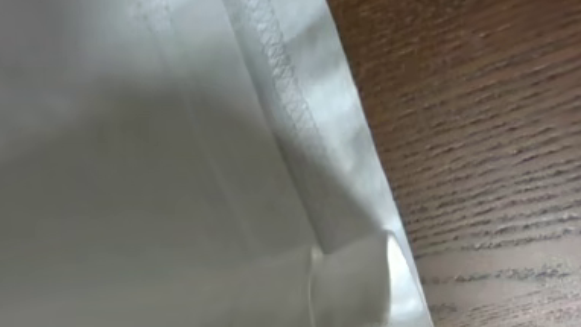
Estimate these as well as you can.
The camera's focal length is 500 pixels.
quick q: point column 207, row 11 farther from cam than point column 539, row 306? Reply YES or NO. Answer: NO
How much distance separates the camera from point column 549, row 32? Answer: about 13.3 centimetres
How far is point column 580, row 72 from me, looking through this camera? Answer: about 13.6 centimetres
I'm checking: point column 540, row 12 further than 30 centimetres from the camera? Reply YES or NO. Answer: NO
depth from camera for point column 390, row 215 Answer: about 14.6 centimetres
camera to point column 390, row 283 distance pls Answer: about 15.0 centimetres
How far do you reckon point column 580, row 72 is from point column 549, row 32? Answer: about 1.4 centimetres
